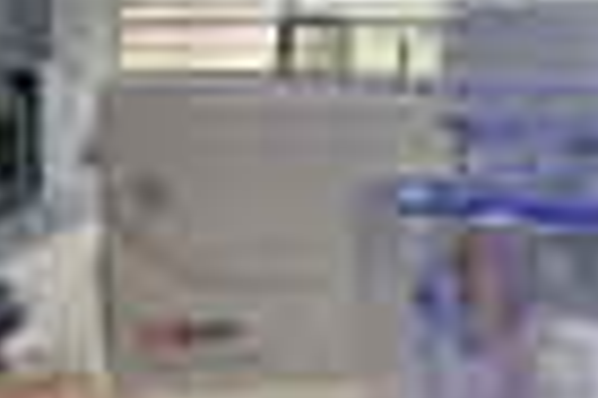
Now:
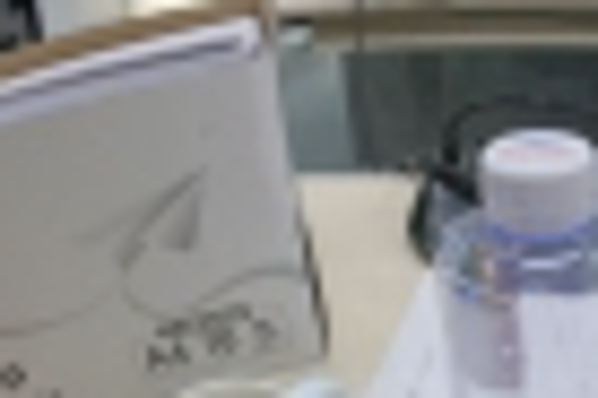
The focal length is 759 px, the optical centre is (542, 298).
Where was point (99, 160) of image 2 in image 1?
[380, 151]
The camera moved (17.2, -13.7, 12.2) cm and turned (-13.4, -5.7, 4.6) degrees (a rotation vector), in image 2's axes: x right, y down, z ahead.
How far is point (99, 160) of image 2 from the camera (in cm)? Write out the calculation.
Same point in image 1: (380, 151)
Lens distortion: too large to triangulate
Depth by eye ≈ 36.8 cm
